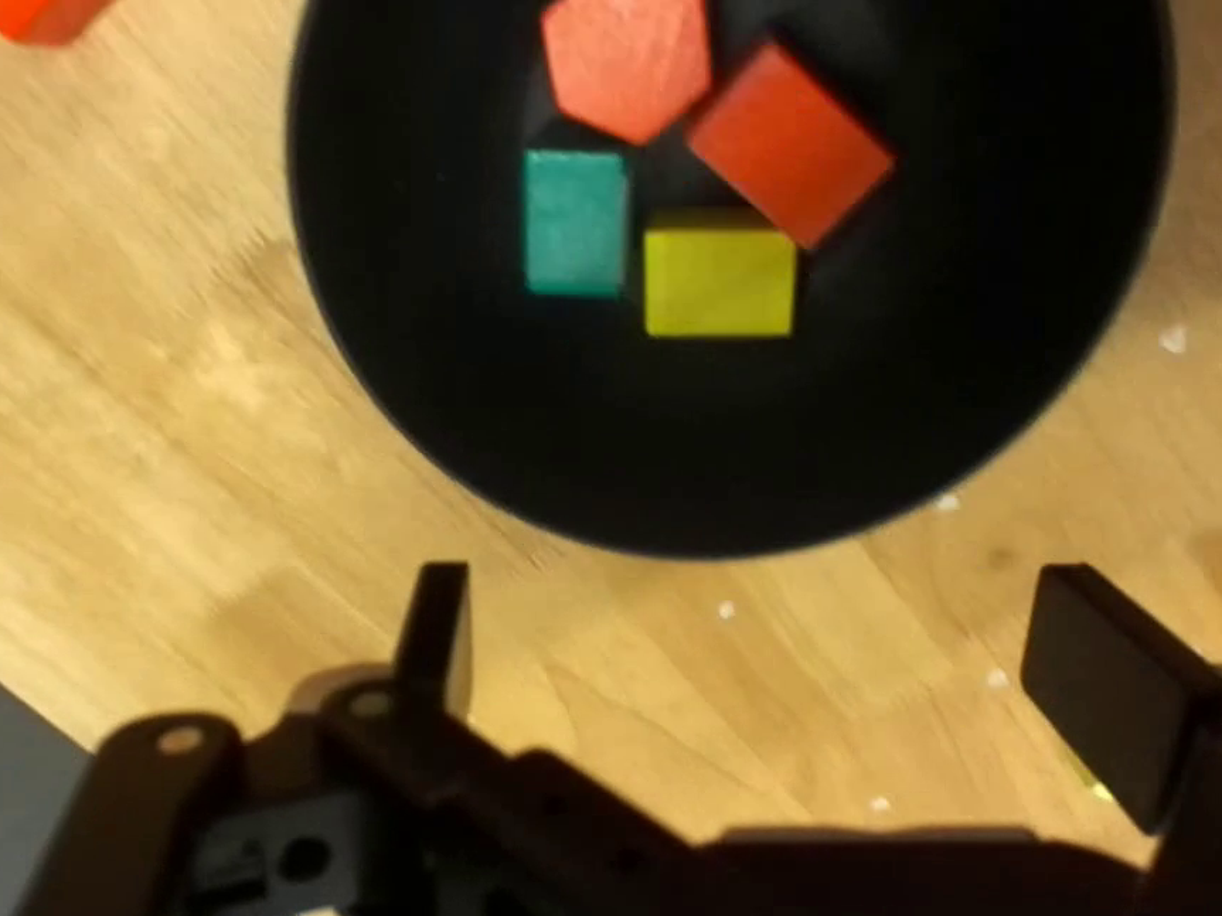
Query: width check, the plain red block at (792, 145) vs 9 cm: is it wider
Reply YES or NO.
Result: NO
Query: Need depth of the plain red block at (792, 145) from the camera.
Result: 22.1 cm
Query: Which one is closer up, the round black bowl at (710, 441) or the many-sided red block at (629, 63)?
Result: the many-sided red block
